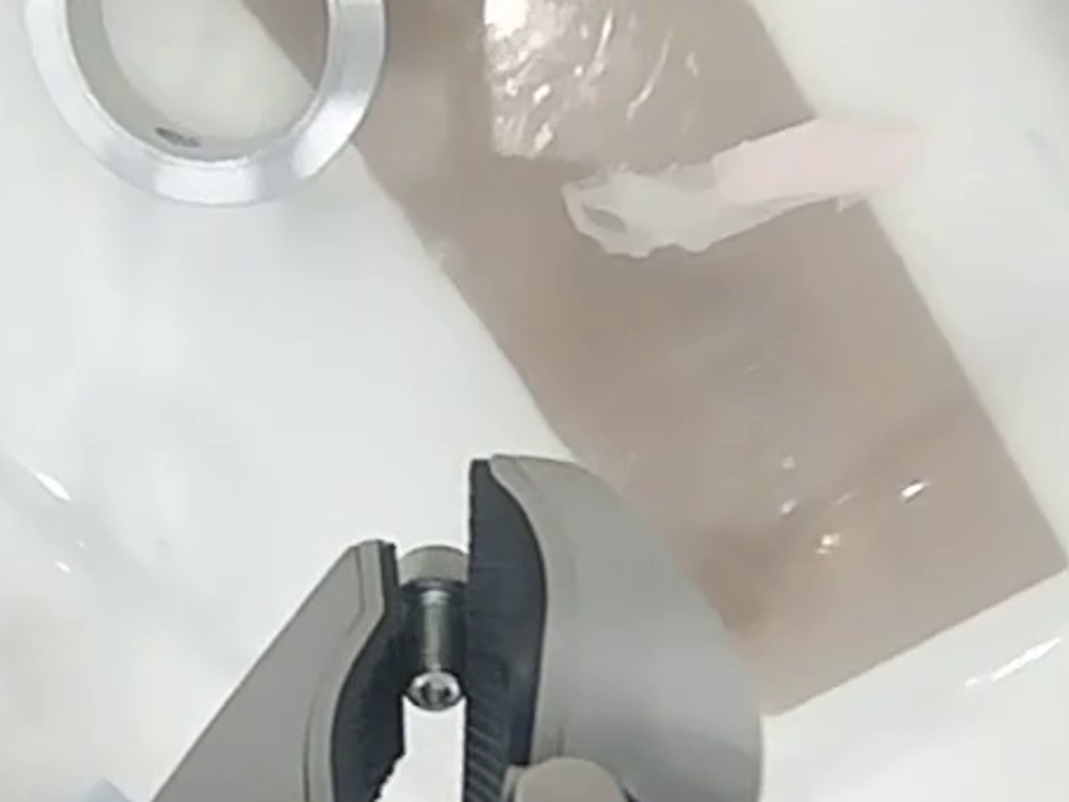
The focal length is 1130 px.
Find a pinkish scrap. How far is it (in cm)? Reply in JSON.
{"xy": [744, 177], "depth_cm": 17.3}
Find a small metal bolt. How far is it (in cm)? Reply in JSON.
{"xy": [425, 646], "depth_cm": 12.5}
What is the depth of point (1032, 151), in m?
0.170
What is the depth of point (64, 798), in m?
0.241
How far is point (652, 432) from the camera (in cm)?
19.6
